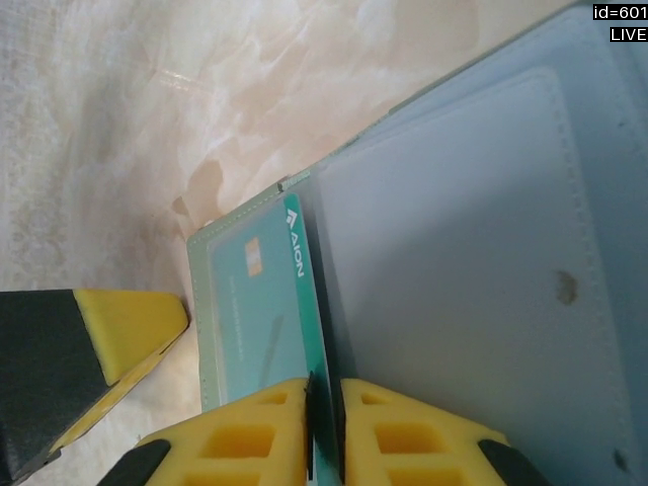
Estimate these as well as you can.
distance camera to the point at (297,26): 0.12 meters
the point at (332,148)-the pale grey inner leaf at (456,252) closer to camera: the pale grey inner leaf at (456,252)
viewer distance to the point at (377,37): 0.10 meters
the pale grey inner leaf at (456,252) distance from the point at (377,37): 0.06 meters
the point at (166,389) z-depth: 0.18 meters
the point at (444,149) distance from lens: 0.08 meters
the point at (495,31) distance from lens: 0.08 meters
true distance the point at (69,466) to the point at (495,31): 0.36 meters
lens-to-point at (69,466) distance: 0.28 meters
